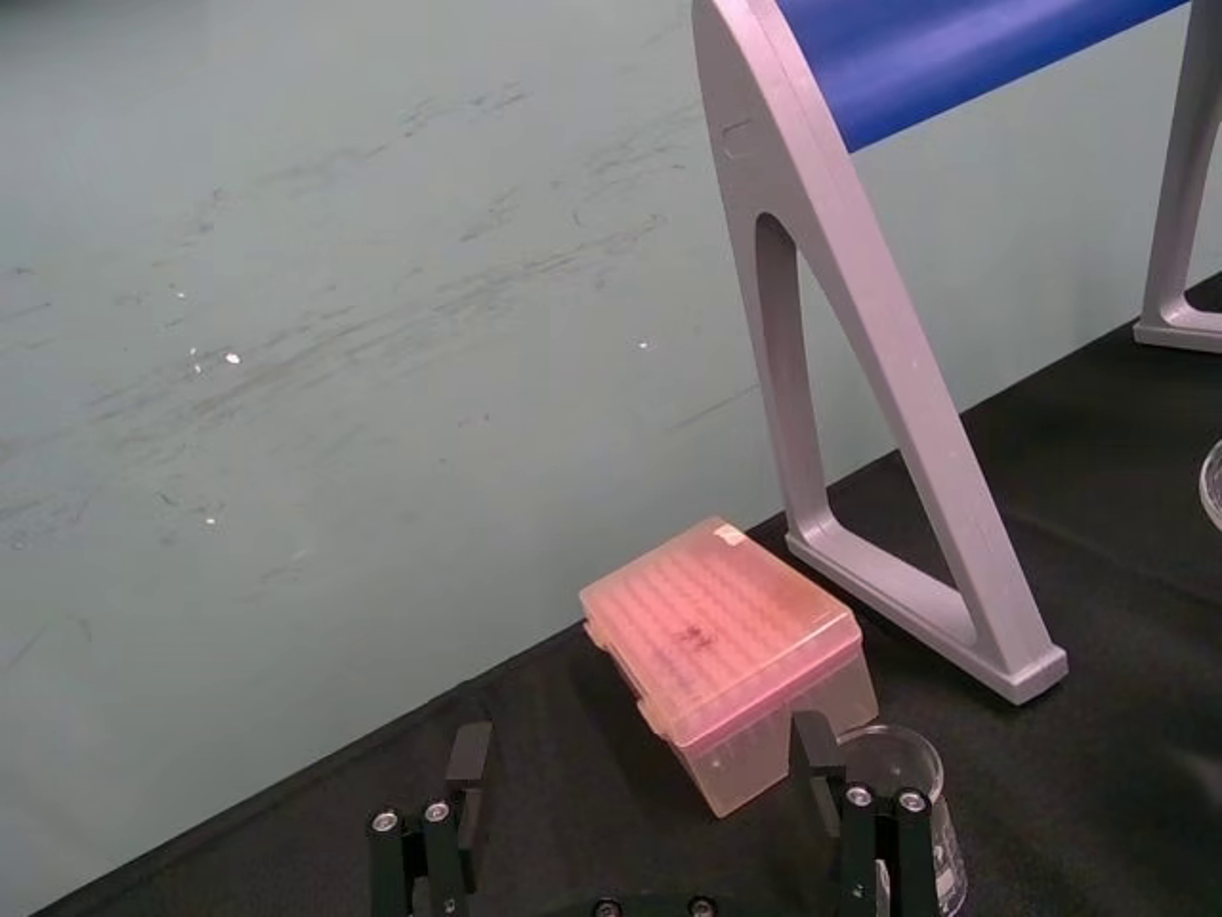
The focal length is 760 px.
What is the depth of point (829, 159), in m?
0.254
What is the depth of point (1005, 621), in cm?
25.7
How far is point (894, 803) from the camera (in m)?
0.144
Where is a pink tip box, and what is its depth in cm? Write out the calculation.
Pixel: (722, 639)
Edge pixels: (640, 712), (823, 591)
Span in pixels = sqrt((823 - 640)^2 + (712 - 591)^2) = 219 px
Physical span: about 8.0 cm
Distance = focal length * physical span / span in pixels = 760 * 8.0 / 219 = 27.8 cm
